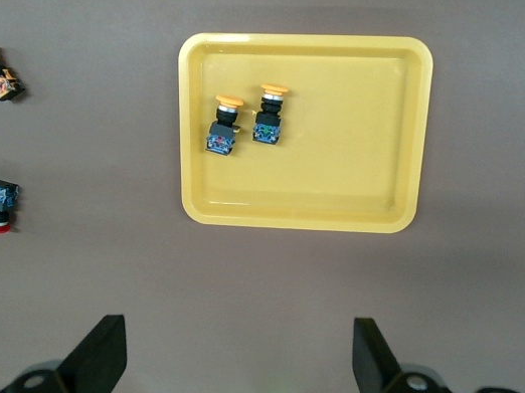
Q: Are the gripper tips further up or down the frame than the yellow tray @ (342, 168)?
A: down
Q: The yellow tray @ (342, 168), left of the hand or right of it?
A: right
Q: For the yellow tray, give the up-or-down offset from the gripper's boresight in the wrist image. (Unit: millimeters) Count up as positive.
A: 38
